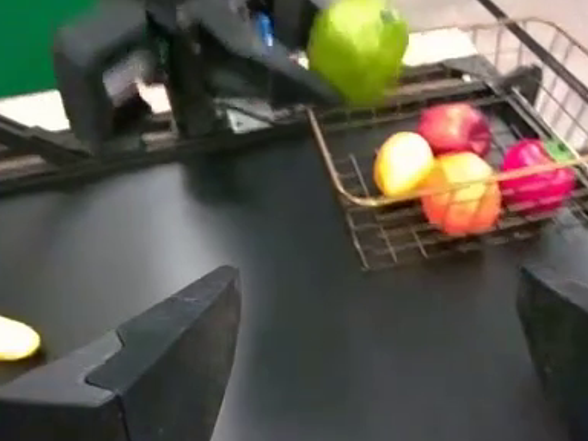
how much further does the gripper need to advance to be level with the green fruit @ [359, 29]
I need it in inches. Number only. 5.1
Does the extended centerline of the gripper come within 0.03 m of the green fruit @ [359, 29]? no
